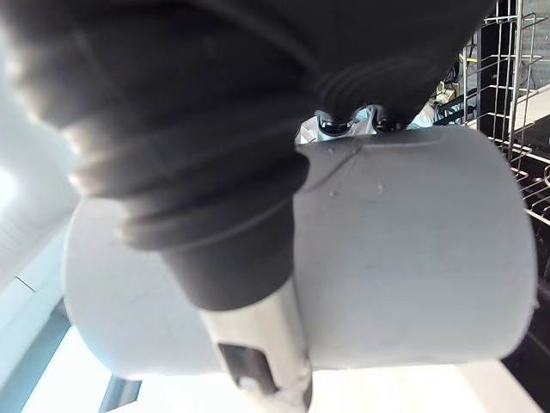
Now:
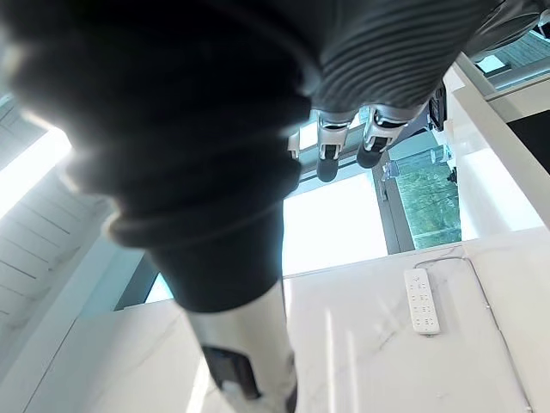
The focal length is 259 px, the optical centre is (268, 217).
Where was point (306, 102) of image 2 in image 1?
on the gripper
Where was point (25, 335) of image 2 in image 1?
out of view
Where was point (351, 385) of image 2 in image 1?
out of view
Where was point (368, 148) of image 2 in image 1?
on the gripper
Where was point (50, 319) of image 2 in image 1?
out of view
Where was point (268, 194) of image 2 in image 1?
on the gripper
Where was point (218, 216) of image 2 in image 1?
on the gripper
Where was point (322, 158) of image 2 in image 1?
moved
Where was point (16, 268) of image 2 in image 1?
out of view
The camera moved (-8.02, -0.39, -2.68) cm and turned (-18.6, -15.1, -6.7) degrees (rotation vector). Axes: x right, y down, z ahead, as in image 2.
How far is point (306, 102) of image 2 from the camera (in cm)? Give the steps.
In image 1: it moves with the camera, so can't triangulate
Depth: about 5.9 cm
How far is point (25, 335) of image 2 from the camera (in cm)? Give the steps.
In image 1: out of view, so can't triangulate
Depth: about 141.1 cm
